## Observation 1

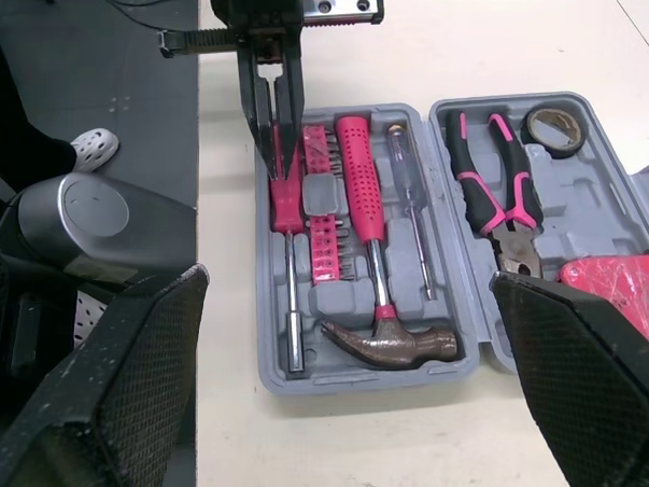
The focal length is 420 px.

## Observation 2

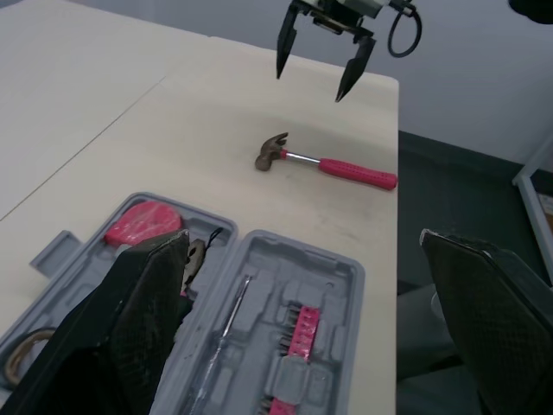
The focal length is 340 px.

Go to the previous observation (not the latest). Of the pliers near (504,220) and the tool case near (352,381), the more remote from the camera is the pliers.
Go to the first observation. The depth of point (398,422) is 226mm.
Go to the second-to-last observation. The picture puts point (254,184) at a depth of 306mm.
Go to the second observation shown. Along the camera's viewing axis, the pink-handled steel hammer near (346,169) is 431mm out.
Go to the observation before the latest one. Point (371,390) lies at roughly 233mm from the camera.
